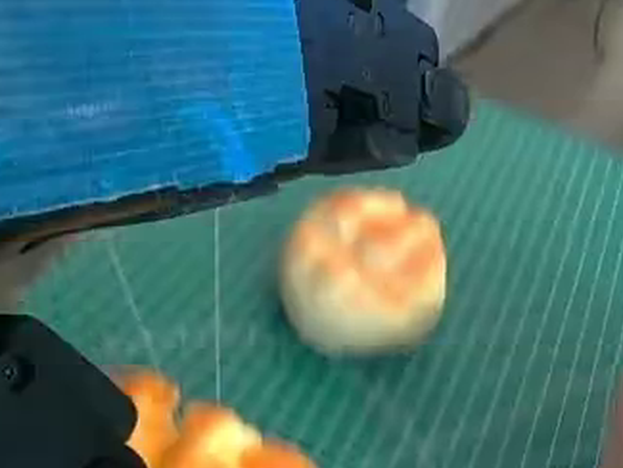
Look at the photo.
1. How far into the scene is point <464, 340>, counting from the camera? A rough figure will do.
35 cm
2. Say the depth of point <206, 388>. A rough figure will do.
30 cm
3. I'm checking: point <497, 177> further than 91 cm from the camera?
No
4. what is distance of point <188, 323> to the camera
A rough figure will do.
33 cm
